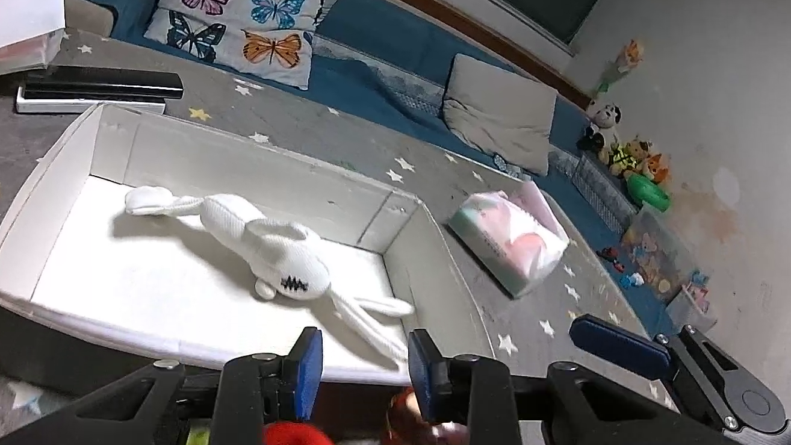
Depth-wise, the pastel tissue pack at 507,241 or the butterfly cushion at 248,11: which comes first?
the pastel tissue pack

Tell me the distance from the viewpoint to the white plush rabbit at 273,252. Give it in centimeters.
28.9 cm

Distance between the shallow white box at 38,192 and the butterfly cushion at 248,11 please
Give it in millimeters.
1436 mm

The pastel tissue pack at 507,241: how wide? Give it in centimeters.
12.2 cm

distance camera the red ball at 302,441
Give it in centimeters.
19.4 cm

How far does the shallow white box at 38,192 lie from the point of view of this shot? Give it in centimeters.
19.9 cm

